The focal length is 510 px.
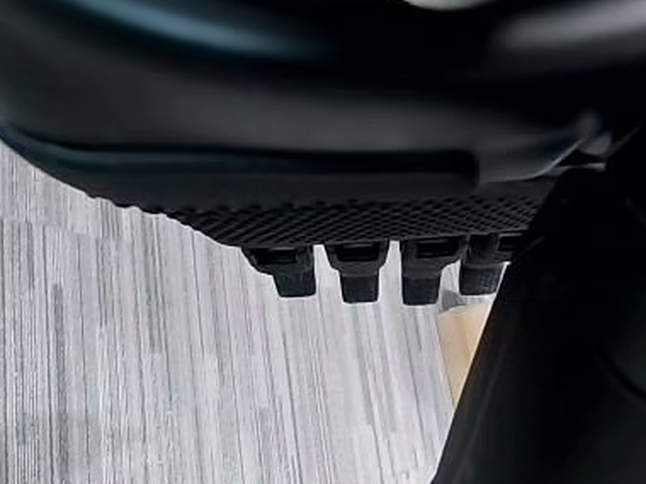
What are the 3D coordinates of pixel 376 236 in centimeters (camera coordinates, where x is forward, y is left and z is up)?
(9.9, -1.0, 0.1)

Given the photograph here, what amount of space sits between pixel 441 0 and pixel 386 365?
1.31 m

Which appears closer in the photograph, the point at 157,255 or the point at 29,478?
the point at 29,478

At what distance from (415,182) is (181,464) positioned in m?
0.81

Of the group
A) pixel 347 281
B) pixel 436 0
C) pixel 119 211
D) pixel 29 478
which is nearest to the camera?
pixel 436 0

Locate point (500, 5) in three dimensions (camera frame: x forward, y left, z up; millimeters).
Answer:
(47, -16, 21)

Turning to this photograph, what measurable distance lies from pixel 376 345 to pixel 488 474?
4.083 feet

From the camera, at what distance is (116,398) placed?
2.367 ft

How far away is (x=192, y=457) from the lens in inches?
31.01

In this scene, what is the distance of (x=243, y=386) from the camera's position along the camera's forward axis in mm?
904

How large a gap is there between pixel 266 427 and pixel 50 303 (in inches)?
16.57

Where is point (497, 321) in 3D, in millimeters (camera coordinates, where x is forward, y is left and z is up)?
(76, -27, -12)

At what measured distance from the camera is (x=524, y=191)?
0.238 feet

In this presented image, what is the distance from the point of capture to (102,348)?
726 millimetres

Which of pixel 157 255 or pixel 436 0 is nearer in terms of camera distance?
pixel 436 0

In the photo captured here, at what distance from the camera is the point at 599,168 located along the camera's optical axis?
0.202ft

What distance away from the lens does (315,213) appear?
0.09 meters

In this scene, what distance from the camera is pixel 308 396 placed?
1.03 metres

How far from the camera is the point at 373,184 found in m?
0.07

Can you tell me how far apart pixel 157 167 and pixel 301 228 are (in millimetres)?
32

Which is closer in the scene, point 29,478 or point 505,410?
point 505,410

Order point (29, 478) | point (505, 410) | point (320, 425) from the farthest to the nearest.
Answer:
point (320, 425) > point (29, 478) > point (505, 410)

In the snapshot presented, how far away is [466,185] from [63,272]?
29.24 inches
